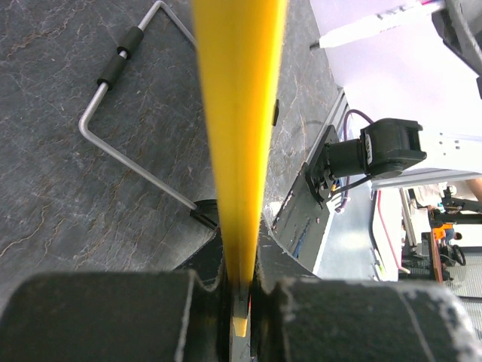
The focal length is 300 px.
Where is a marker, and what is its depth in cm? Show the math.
Pixel: (370, 26)
Endpoints: (374, 14), (379, 32)
Apparent size = √((379 - 374)² + (32 - 14)²) = 19 px
Real size ≈ 1.1 cm
Distance from the camera = focal length · real size / apparent size = 300 · 1.1 / 19 = 17.4 cm
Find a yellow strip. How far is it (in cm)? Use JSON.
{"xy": [238, 33], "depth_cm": 3.6}
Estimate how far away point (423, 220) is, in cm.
140.5
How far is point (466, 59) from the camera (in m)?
0.221
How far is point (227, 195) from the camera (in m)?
0.056
